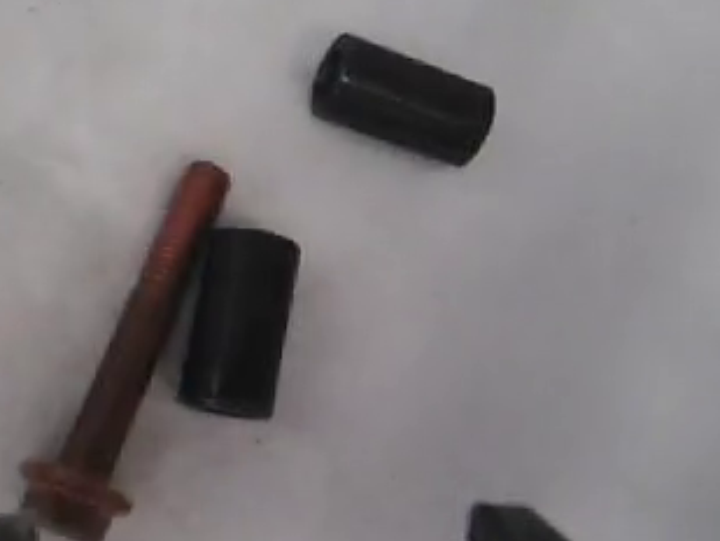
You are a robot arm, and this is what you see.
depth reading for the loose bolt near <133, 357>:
0.191 m.
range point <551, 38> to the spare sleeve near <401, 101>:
0.043 m.
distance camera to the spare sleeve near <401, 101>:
0.207 m.
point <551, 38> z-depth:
0.234 m.
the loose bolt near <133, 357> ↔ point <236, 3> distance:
0.067 m.
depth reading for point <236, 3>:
0.208 m.
